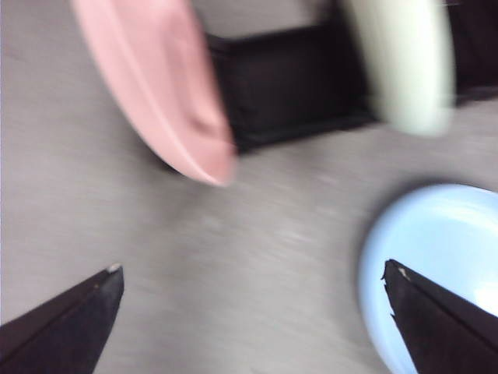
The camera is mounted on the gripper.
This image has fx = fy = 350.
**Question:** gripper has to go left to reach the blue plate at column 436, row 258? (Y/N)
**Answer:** N

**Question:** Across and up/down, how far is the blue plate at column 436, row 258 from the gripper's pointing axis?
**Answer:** right by 17.1 cm, then down by 11.0 cm

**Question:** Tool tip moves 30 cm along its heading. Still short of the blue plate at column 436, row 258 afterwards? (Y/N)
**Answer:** N

